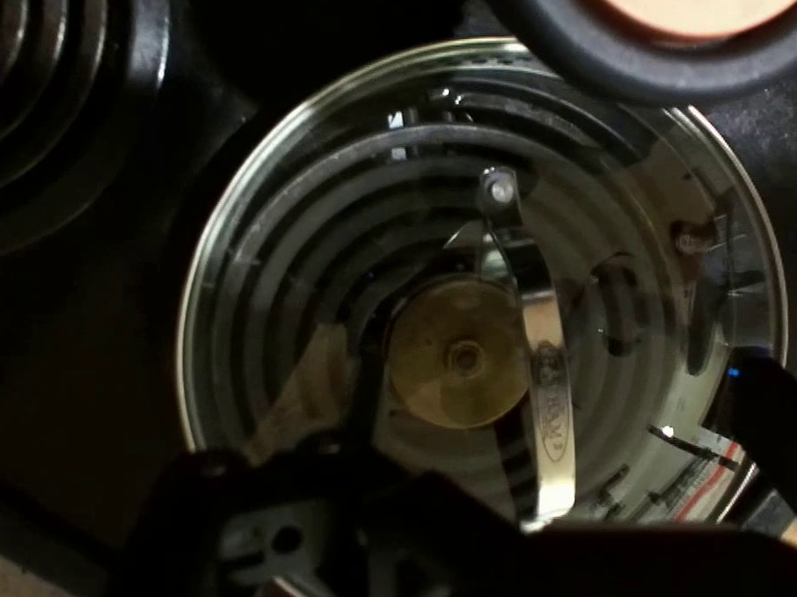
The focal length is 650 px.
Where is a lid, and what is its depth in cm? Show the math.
Location: (470, 248)
Edges: (214, 211), (785, 345)
Span in the image = sqrt((785 - 214)^2 + (345 - 211)^2) = 587 px
Actual span ≈ 22.1 cm
Depth = focal length * actual span / span in the image = 650 * 22.1 / 587 = 24.5 cm
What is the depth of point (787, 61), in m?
0.119
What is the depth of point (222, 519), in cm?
9.4
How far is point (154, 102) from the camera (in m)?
0.230
